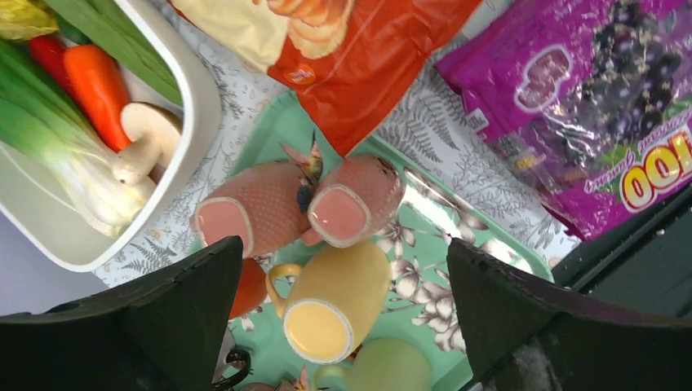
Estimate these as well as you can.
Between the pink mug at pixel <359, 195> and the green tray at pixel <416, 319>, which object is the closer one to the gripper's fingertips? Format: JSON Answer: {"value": "pink mug"}
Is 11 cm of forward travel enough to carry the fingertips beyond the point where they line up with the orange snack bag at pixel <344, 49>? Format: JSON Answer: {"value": false}
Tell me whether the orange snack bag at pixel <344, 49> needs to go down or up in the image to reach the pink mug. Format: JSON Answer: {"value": "down"}
